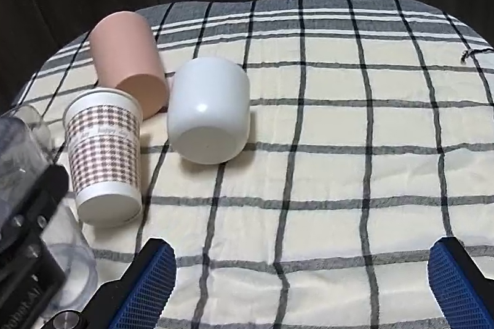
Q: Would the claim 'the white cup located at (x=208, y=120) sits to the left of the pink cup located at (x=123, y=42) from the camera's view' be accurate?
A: no
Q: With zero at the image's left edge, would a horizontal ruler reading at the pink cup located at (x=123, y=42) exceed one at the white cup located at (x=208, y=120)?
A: no
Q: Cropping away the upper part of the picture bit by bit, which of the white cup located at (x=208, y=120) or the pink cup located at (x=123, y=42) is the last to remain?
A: the white cup
